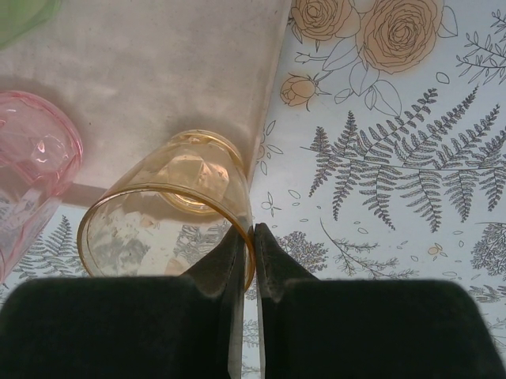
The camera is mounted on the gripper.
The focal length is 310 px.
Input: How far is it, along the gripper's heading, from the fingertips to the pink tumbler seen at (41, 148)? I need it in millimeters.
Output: 59
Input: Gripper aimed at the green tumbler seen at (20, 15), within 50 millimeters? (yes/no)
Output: no
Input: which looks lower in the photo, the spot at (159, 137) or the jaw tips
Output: the jaw tips
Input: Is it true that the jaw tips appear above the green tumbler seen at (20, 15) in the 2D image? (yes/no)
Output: no
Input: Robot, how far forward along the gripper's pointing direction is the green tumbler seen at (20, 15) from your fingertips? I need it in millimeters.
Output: 81
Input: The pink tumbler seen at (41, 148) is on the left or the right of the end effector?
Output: left
